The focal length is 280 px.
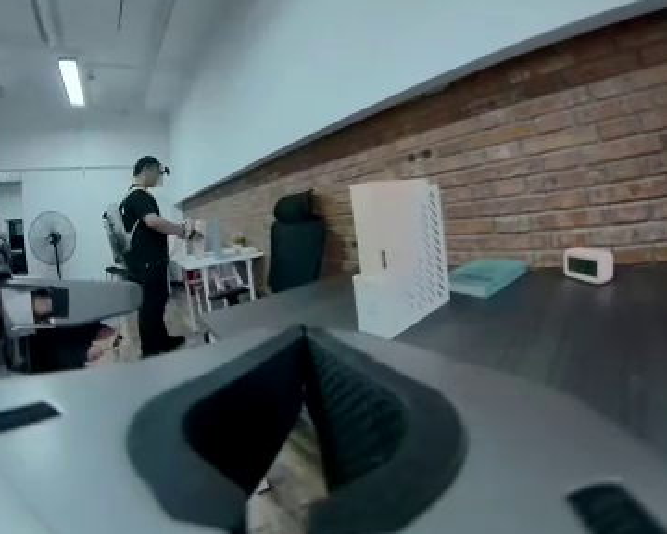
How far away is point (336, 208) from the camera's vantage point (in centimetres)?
145.5

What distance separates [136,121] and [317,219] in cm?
455.5

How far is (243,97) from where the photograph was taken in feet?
5.65

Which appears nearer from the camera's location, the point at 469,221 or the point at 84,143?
the point at 469,221

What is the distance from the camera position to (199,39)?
2.21 m

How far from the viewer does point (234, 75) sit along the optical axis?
178.6 centimetres

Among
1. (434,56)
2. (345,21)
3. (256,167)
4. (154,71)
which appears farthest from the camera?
(154,71)

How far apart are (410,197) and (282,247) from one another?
1103mm

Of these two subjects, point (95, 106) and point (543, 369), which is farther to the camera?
point (95, 106)

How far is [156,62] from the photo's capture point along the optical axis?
7.996 feet

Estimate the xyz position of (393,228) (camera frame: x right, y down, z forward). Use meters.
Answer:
(0.130, -0.079, 0.594)

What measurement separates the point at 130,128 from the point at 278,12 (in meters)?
4.06

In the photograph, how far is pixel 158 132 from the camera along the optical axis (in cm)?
394.5

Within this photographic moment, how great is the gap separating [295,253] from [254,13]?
1756 millimetres

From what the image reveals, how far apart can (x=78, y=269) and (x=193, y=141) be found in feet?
9.42

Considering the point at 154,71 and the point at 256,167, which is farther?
the point at 154,71

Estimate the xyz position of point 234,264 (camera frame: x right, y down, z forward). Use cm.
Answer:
(-79.7, -0.1, 219.8)

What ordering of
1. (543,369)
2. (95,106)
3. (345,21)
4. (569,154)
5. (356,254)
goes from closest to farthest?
(543,369) < (569,154) < (345,21) < (356,254) < (95,106)

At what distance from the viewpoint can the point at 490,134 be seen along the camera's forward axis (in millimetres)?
805

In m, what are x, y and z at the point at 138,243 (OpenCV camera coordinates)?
(-1.350, -0.095, 1.687)

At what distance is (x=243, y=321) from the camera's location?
0.80 meters

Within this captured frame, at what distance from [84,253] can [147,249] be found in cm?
310.9

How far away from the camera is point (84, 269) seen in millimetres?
3495
